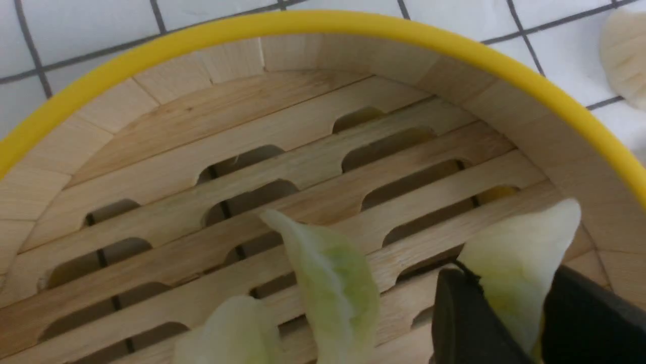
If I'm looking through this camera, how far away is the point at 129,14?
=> Along the camera's viewing axis, the point at 129,14 is 19.4cm out.
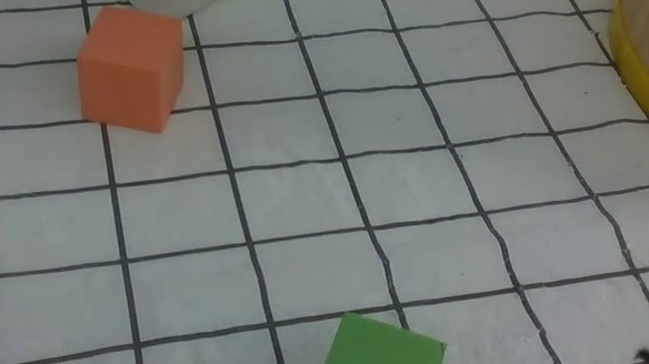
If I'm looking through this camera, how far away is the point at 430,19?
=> Along the camera's viewing axis, the point at 430,19 is 50.6cm out.
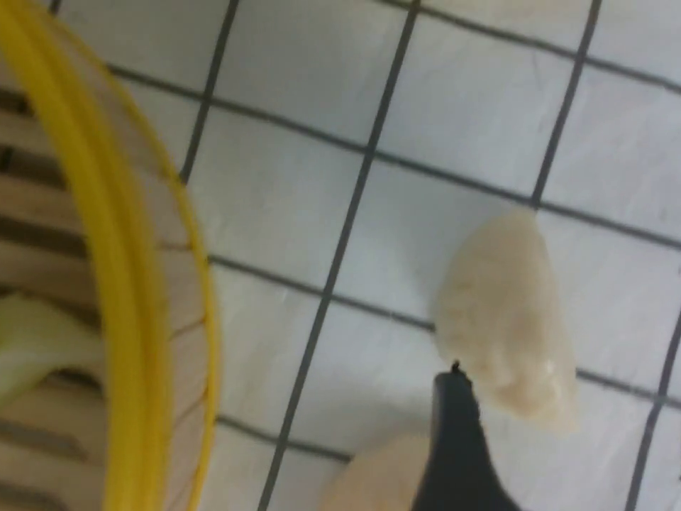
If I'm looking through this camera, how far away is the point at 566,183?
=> Along the camera's viewing axis, the point at 566,183 is 18.0cm out.
